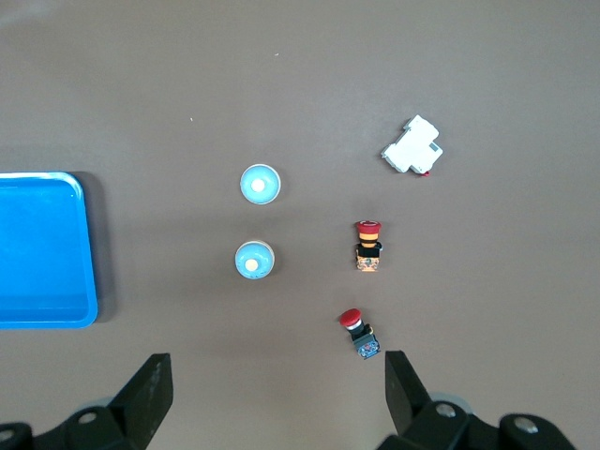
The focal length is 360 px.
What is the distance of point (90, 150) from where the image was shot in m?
0.59

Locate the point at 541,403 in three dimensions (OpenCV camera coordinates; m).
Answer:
(0.419, 0.310, 0.629)

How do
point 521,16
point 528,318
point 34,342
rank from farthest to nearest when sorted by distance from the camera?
point 34,342 > point 528,318 > point 521,16

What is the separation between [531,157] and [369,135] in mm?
254

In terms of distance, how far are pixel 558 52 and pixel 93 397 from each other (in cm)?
97.0

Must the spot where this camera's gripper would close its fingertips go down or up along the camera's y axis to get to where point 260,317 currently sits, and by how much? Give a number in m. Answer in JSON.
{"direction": "down", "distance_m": 0.097}

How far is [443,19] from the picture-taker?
535 millimetres

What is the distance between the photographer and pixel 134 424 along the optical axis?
4.58 inches

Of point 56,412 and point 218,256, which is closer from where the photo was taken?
point 218,256

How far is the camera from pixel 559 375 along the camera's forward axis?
61.9 centimetres

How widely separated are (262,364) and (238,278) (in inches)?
6.35

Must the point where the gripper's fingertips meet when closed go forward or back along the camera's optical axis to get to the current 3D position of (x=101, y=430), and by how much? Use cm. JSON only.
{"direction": "back", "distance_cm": 6.6}

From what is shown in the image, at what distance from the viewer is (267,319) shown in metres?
0.63

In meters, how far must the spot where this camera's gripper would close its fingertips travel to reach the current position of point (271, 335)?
0.49

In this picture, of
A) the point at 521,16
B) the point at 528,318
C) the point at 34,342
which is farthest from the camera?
the point at 34,342

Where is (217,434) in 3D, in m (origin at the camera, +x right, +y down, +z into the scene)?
(-0.156, 0.386, 0.668)

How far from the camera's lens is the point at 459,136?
56.2 centimetres

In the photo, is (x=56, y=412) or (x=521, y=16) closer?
(x=521, y=16)

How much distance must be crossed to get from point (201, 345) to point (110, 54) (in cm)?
50.1

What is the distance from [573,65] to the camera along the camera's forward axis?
0.54m

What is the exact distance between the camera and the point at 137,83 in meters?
0.57

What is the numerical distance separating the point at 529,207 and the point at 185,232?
0.56 m

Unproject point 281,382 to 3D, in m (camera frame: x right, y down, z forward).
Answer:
(-0.036, 0.277, 0.644)

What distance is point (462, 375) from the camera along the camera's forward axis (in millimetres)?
627

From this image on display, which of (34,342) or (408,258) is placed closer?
(408,258)

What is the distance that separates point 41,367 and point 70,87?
0.50 meters

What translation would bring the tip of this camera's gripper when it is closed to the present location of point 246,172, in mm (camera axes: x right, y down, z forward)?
(-76, -144, 397)
